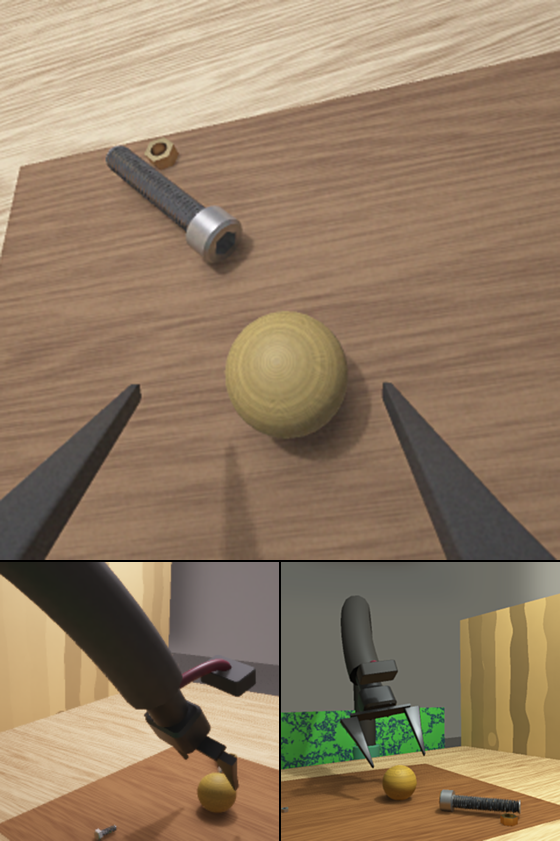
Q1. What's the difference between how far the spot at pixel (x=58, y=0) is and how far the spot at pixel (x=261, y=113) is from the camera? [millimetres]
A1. 109 mm.

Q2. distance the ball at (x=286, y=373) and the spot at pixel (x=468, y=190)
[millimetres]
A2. 167 mm.

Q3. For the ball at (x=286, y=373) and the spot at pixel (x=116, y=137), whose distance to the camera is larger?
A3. The spot at pixel (x=116, y=137).

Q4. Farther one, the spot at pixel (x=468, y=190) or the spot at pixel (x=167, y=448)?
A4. The spot at pixel (x=468, y=190).

